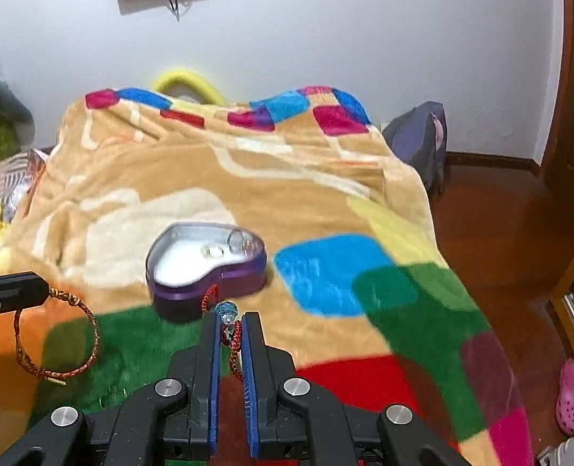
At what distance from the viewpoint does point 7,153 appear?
51.18 inches

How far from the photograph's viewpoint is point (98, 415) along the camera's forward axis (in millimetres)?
62

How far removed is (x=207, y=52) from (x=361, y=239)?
1329 mm

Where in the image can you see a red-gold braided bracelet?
[57, 337]

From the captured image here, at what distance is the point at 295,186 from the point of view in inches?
15.85

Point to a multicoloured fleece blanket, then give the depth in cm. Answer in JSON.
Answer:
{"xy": [234, 186], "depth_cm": 39.5}

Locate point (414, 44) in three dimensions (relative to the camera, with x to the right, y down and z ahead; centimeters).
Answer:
(63.4, -86.6, 128.6)

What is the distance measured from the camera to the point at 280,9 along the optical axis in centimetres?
118.8

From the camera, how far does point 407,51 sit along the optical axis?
1.309 m

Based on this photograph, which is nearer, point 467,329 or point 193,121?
point 467,329

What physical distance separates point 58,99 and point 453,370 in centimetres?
189.1

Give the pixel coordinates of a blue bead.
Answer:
(224,310)

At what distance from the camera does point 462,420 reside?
0.173 metres

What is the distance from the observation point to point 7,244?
1.093ft

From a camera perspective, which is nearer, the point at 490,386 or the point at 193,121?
the point at 490,386

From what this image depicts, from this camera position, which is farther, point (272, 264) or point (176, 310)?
point (272, 264)

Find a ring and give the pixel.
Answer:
(212,252)

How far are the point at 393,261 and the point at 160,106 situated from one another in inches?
26.84

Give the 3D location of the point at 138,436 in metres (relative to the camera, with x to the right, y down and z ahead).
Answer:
(-0.030, 0.044, 0.055)

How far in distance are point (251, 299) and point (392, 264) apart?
13.5cm

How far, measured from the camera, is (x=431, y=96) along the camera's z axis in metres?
1.453
